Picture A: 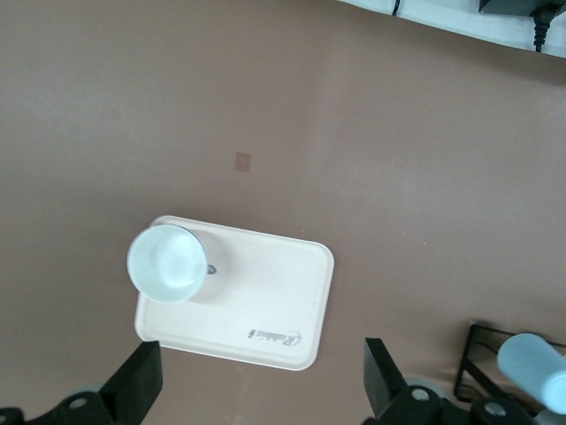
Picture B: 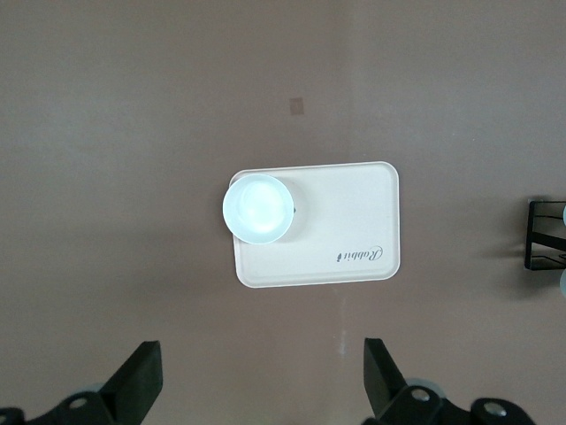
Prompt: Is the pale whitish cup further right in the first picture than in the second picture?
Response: No

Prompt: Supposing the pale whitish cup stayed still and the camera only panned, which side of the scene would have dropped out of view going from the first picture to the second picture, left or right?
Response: Right

